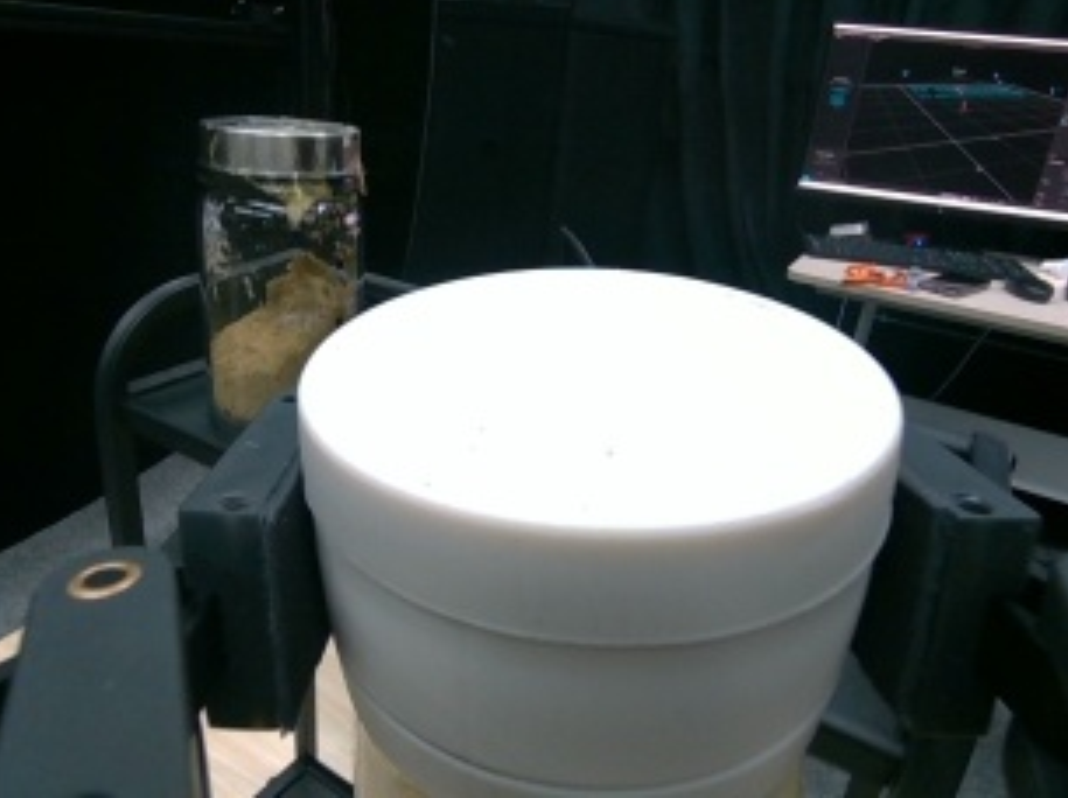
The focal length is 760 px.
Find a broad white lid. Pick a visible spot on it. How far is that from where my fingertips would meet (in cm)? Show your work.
Where the fingertips would meet: pixel (560, 422), depth: about 11.2 cm
Broad white lid: pixel (600, 467), depth: about 6.3 cm
Ahead = object depth - fingertip depth = 6.3 - 11.2 = -4.9 cm
Right of the fingertips: about -0.1 cm
Down from the fingertips: about 0.1 cm
Total distance = sqrt(ahead^2 + right^2 + down^2) = sqrt((-4.9)^2 + (-0.1)^2 + 0.1^2) = 4.9 cm
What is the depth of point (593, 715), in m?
0.063
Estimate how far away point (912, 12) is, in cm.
183.1
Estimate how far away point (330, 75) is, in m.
1.500
